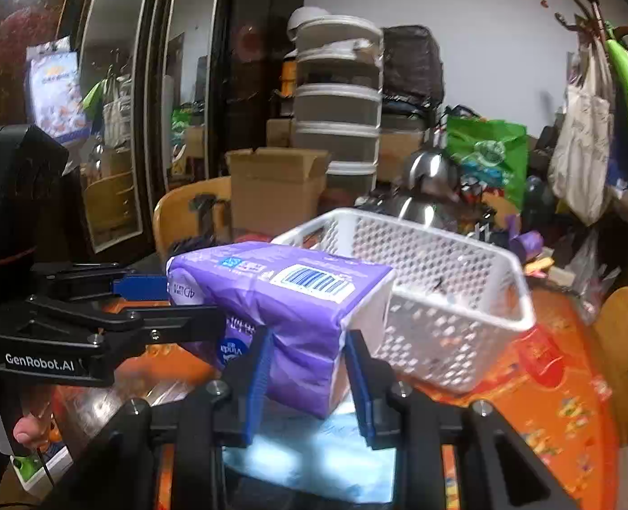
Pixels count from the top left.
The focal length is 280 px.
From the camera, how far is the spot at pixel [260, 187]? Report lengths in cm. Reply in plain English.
From the lens, the spot at pixel [260, 187] is about 61.3 cm away.

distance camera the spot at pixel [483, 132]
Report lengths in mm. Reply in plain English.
The distance between the lens and the spot at pixel [483, 132] is 891 mm.

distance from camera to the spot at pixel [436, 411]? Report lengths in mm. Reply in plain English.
The depth of the spot at pixel [436, 411] is 65 mm.

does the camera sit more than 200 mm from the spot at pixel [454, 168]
yes

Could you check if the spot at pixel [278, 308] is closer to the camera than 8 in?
yes

